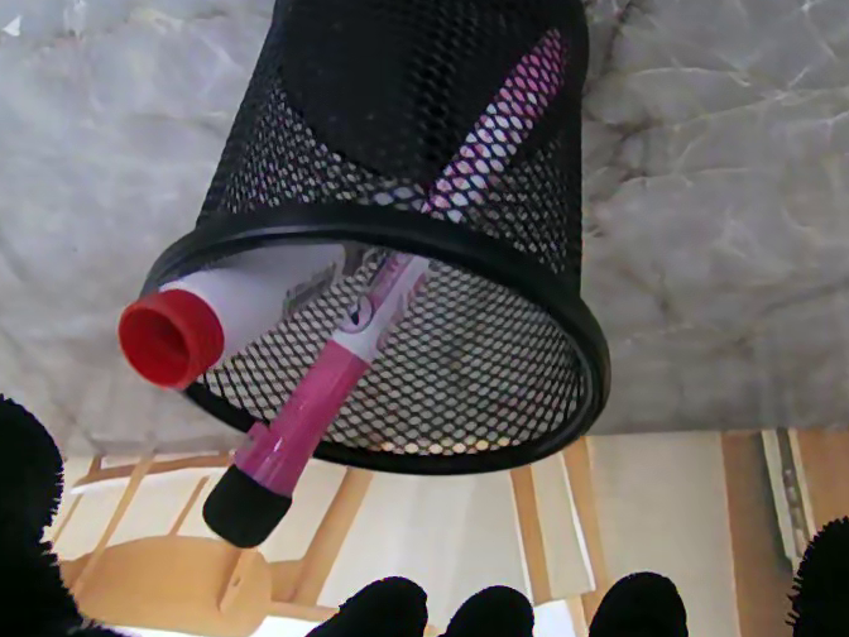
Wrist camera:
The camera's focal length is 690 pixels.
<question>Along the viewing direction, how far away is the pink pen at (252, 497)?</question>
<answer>Roughly 15 cm from the viewpoint.</answer>
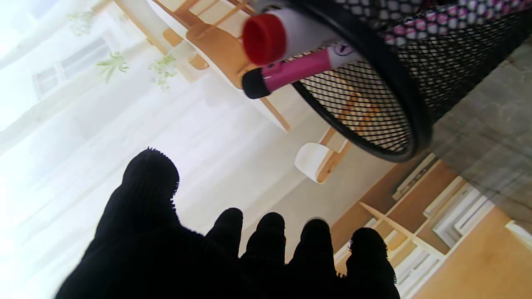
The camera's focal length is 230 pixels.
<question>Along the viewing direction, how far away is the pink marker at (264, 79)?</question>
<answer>Roughly 12 cm from the viewpoint.</answer>
